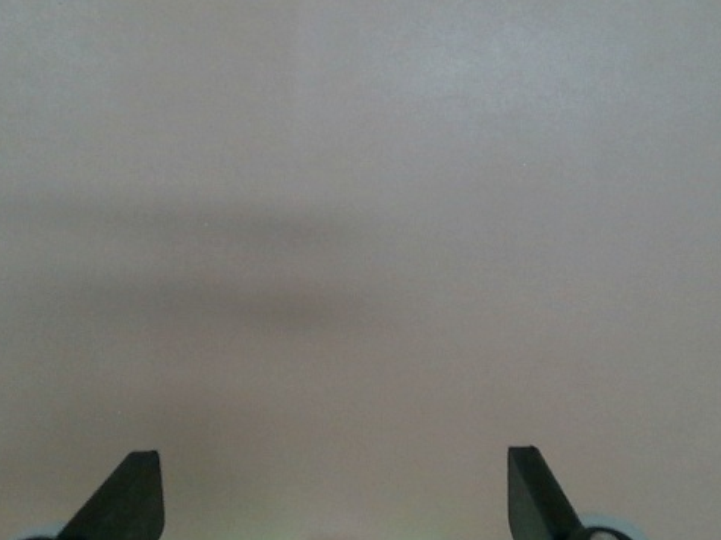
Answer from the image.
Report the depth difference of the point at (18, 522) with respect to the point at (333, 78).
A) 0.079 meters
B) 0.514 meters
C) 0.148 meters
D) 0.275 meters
C
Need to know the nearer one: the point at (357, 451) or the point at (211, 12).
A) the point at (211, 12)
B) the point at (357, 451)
A
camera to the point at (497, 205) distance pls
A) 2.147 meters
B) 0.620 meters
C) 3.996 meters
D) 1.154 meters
B
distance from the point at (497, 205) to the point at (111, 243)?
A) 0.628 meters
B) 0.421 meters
B
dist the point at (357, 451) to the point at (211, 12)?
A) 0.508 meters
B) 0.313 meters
A
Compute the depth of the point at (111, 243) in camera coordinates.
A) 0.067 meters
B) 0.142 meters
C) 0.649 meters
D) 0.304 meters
C
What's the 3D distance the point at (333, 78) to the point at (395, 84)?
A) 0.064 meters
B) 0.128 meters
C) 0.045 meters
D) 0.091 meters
A
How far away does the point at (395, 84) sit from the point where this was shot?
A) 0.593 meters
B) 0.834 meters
A
